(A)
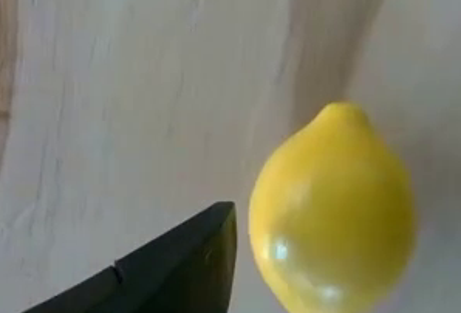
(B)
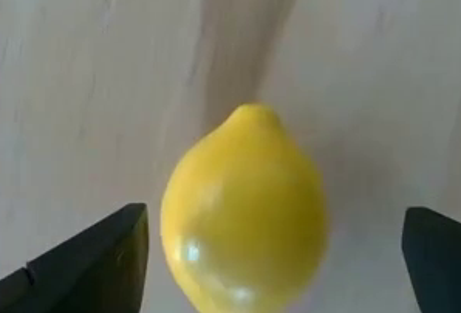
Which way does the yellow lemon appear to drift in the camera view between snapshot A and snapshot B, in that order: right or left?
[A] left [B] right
A
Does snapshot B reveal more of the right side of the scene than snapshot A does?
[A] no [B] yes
B
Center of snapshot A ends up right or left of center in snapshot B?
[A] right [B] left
B
